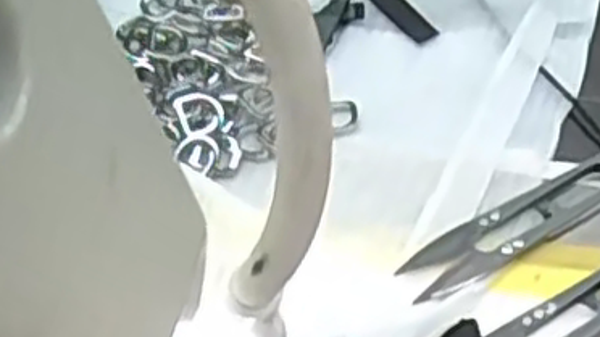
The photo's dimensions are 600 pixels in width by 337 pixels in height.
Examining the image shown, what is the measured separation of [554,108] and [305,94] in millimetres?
288

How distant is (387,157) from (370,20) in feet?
0.274

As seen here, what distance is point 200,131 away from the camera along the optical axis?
414 millimetres

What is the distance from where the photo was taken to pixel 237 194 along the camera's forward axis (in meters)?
0.388

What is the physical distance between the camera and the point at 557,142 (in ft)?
1.328

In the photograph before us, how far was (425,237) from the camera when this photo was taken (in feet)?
1.221

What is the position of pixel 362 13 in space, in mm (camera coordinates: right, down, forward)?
(28, -70, 459)

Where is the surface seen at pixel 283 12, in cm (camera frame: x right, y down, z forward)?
(-0.2, -2.1, 13.9)

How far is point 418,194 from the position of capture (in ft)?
1.269

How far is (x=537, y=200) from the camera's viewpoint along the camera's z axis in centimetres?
37.9

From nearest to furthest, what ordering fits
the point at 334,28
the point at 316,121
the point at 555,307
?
the point at 316,121 → the point at 555,307 → the point at 334,28

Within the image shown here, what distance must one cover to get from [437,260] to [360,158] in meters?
0.057

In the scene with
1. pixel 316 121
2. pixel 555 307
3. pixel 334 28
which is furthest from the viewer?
pixel 334 28

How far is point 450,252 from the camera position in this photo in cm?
36.7

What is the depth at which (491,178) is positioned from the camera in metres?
0.392

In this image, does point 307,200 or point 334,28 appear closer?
point 307,200

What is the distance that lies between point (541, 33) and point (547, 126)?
50mm

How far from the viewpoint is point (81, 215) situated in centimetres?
12.1

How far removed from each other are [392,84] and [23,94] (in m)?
0.333

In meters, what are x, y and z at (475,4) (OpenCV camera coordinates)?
(0.079, -0.075, 0.454)
